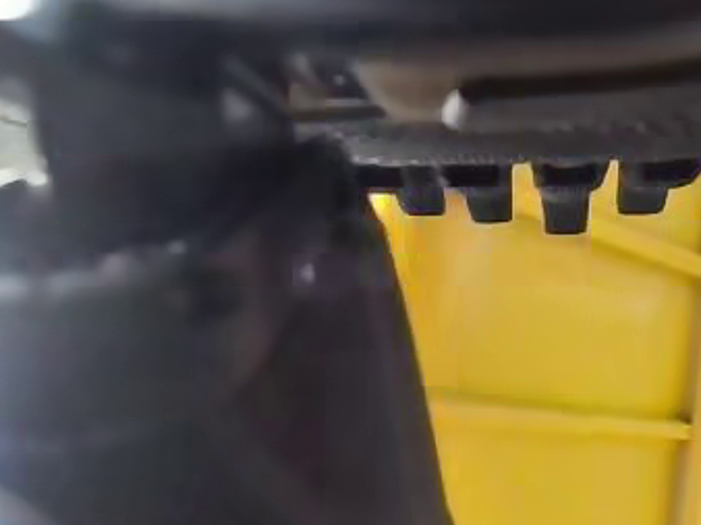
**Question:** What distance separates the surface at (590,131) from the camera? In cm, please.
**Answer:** 6.6cm

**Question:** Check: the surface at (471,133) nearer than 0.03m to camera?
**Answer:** No

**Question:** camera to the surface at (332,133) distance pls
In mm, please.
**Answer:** 69mm

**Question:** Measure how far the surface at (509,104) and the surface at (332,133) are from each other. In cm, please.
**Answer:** 1.9cm

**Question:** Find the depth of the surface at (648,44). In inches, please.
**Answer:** 2.0in

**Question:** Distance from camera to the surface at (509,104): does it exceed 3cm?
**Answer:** Yes

